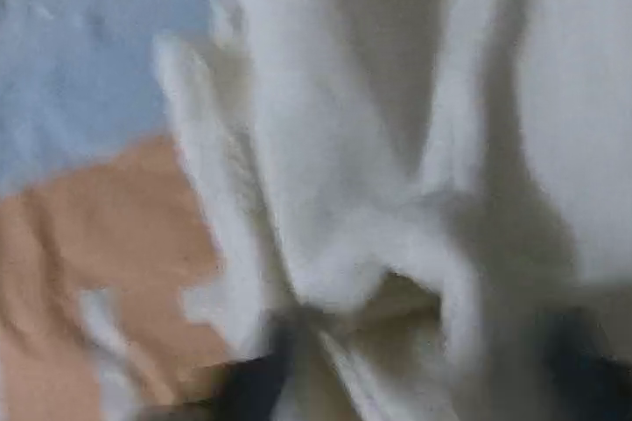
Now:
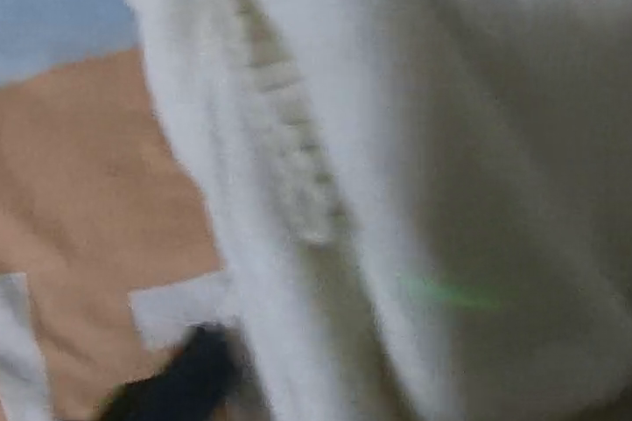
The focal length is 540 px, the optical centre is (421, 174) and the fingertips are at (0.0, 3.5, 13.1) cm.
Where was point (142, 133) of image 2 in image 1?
[184, 187]
